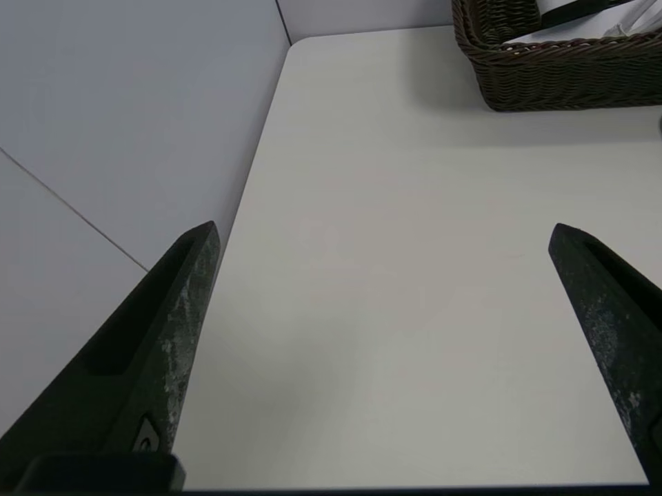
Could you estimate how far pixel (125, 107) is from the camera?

34.0 cm

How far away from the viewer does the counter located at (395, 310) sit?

37.7 cm

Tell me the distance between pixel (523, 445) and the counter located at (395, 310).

13.8 cm

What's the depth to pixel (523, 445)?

30.1 cm

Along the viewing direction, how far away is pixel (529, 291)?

35.7 cm

